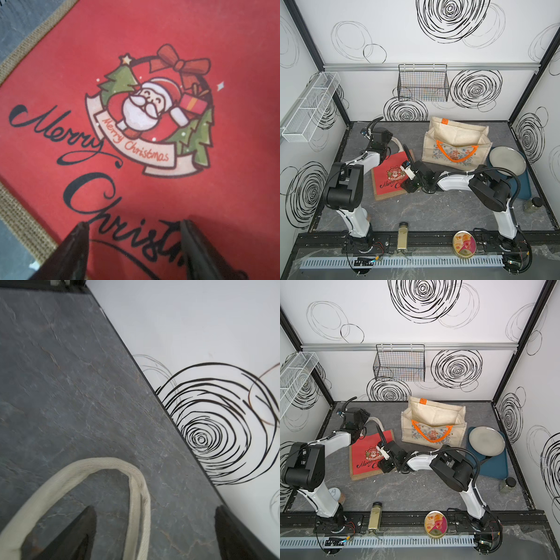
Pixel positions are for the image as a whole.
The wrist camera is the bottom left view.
Which direction and how far sideways to align the fingertips with the cream handle seen at x=104, y=462? In centimetres, please. Don't use digits.
left: seven centimetres
Quick check: fingertips to the cream handle seen at x=104, y=462, along the approach axis, how far? In centimetres, please. Don't use digits.
ten centimetres
